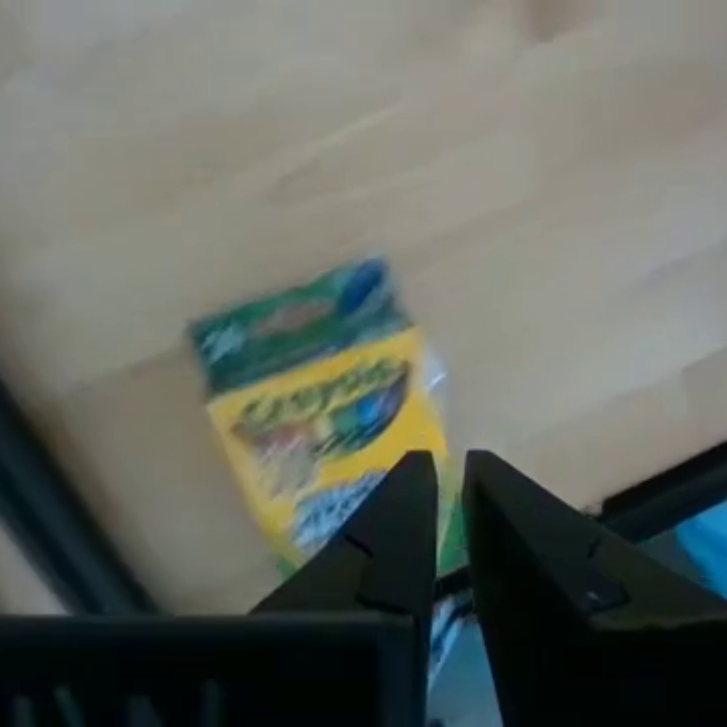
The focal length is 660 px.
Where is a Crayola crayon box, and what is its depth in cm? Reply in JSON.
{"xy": [324, 376], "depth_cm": 21.2}
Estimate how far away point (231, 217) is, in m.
0.22
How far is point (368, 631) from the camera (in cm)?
3.5
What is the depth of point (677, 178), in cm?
25.1
